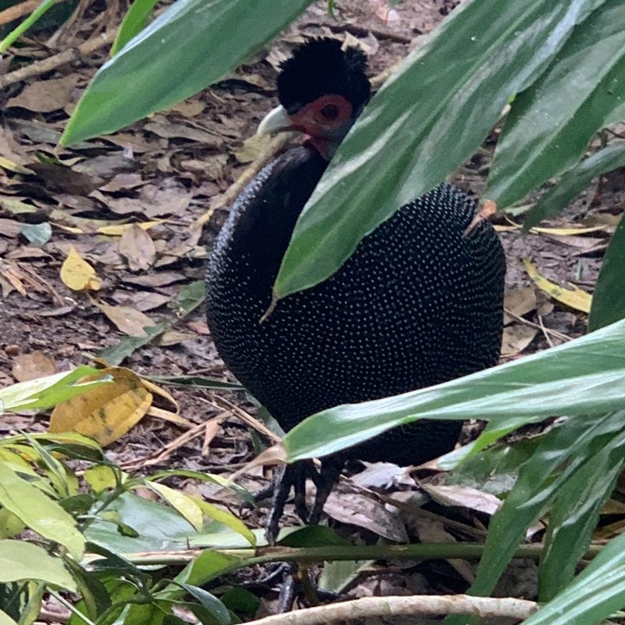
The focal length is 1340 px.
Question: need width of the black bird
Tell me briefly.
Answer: Maybe 9.0 in.

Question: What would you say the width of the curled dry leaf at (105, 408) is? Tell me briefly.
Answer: Just about 2.0 in.

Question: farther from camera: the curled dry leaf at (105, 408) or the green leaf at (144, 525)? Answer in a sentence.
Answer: I'd go with the curled dry leaf.

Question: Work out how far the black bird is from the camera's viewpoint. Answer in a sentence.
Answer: It's 39.3 in away.

